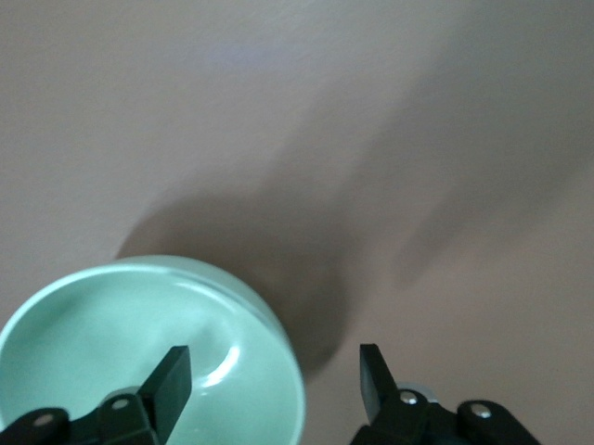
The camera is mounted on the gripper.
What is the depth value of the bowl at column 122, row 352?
18.8 cm.
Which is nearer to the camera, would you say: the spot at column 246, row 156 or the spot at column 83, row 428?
The spot at column 83, row 428.
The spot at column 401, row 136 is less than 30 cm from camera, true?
Yes.
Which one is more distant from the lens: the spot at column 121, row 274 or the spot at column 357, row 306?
The spot at column 357, row 306.
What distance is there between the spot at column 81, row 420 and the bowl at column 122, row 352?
8.5 cm.
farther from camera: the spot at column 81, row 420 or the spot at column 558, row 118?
The spot at column 558, row 118.
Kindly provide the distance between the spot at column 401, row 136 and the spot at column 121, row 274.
15.2 cm.
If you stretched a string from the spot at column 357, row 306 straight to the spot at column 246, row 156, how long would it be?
10.2 cm.
